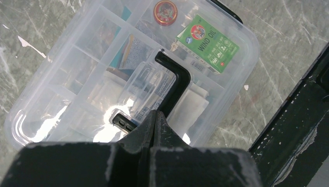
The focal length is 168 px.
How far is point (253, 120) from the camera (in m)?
0.300
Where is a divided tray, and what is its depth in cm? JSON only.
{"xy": [77, 58], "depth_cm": 15.3}
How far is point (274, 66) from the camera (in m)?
0.302
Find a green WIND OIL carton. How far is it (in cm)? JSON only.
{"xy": [207, 43], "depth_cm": 16.8}
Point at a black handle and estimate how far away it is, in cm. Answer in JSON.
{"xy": [177, 83], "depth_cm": 15.6}
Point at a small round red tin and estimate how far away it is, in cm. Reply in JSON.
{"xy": [165, 11], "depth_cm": 16.3}
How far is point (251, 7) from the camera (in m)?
0.298
